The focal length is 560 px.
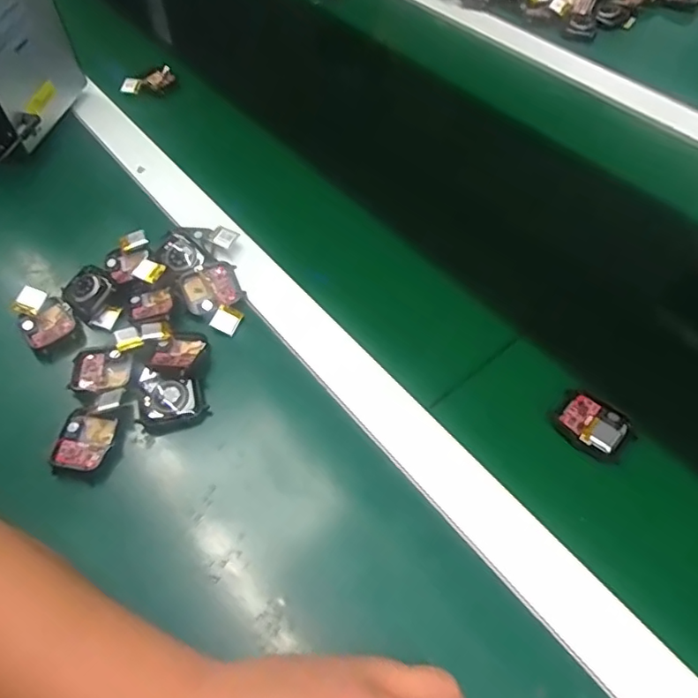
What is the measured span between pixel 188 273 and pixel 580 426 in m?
0.294

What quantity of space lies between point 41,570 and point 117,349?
0.158 m

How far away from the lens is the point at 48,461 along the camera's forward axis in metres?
0.345

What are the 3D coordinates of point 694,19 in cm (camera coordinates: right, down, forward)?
(40.9, -39.5, 69.8)

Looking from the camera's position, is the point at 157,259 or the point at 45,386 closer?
the point at 45,386

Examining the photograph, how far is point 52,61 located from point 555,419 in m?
0.545

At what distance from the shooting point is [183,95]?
1.905 ft

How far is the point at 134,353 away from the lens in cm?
38.5

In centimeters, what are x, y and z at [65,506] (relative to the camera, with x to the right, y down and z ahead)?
(-17.8, 9.8, 33.7)

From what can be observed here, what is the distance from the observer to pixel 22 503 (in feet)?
1.095

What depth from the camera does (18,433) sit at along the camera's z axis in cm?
35.8

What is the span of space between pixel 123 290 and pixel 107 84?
0.998ft

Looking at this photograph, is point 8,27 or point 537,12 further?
point 537,12

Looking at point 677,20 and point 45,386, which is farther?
point 677,20

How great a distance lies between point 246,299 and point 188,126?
265 millimetres

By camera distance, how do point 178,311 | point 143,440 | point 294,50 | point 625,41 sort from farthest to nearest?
point 294,50 > point 625,41 > point 178,311 > point 143,440

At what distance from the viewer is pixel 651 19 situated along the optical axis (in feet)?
2.260

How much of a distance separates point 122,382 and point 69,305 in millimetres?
84

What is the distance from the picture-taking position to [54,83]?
514mm

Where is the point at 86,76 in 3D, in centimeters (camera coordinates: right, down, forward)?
(-27.5, -28.5, 54.9)

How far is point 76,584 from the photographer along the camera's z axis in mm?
274

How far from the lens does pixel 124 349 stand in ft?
1.261

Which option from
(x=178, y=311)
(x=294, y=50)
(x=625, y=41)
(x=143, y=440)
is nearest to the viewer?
(x=143, y=440)
